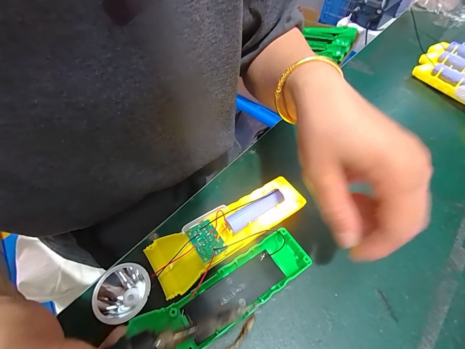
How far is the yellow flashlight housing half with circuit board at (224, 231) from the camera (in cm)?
23.5
